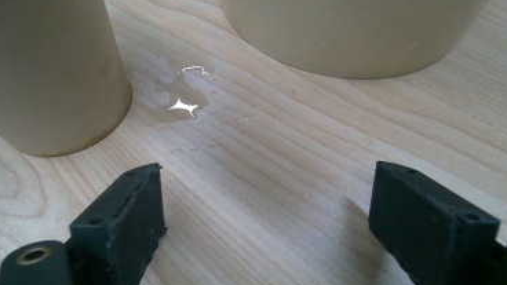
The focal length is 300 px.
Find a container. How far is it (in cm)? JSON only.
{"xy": [356, 28], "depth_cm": 11.6}
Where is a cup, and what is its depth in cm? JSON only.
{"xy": [35, 70], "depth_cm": 8.3}
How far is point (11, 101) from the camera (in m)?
0.09
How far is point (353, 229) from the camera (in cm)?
10.3
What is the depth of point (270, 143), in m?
0.12
